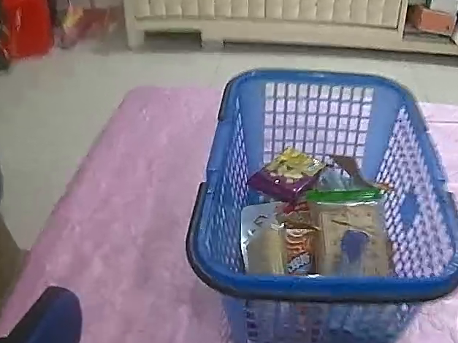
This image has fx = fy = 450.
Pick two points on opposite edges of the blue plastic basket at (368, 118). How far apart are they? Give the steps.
Real size: about 17.9 cm
Edge pixels: (193, 212), (456, 212)
Size in pixels = 456 - 193 = 263 px
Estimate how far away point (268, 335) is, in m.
0.324
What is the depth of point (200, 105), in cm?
65.1
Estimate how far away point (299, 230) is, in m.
0.380
